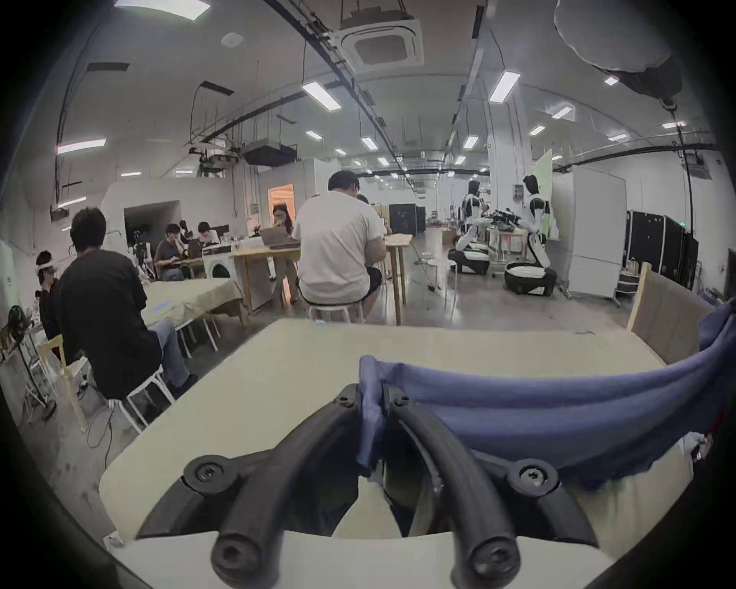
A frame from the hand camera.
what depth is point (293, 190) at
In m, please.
roughly 6.256 m
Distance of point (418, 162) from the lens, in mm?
roughly 6962 mm
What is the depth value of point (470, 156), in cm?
roughly 598.7 cm
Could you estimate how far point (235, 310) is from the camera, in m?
roughly 1.751 m
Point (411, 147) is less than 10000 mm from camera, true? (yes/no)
yes
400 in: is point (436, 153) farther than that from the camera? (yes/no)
no
